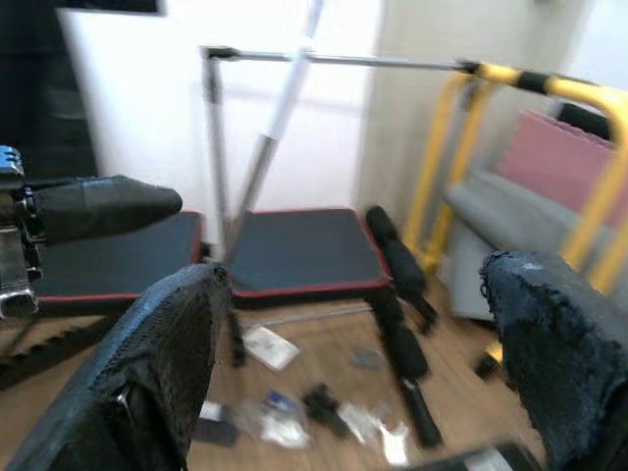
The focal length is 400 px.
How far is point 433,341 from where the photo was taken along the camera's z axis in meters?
1.109

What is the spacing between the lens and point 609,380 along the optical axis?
63 millimetres

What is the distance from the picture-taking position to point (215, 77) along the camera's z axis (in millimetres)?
859

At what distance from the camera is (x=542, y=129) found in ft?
3.987

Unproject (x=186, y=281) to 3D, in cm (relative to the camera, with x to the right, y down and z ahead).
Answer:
(-2.7, 1.0, 8.4)

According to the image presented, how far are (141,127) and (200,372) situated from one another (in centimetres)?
98.8

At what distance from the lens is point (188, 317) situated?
7.8cm

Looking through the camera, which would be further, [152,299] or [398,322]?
[398,322]

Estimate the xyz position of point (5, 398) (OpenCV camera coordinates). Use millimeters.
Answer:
(-695, 373, 890)

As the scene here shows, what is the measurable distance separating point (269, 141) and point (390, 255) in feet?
1.010

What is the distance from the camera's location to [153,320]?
7.0cm

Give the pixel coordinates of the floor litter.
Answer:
(285, 416)

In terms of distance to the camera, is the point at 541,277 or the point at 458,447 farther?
the point at 458,447

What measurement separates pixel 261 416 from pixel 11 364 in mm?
535

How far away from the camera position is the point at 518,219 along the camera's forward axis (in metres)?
1.054

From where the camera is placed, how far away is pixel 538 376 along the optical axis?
3.11 inches

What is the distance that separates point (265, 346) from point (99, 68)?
76.6 centimetres
